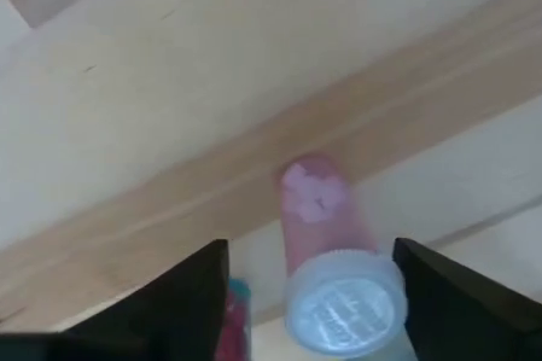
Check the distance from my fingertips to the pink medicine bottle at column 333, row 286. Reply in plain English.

Straight-line range from the fingertips to the pink medicine bottle at column 333, row 286: 34 mm.

